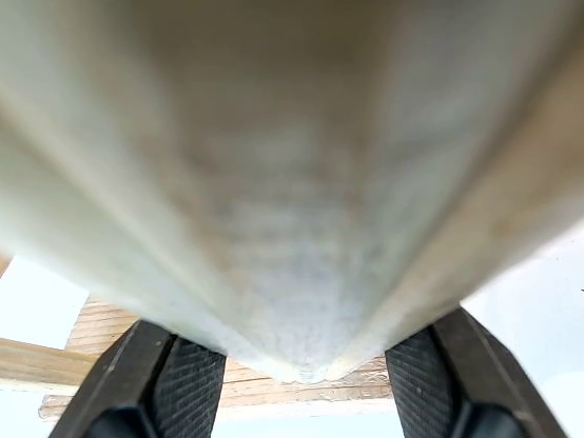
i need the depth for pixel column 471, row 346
about 0.058 metres
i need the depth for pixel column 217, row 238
about 0.047 metres
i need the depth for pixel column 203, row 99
about 0.035 metres
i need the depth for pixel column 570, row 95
about 0.036 metres
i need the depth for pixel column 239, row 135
about 0.037 metres
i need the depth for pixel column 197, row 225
about 0.045 metres
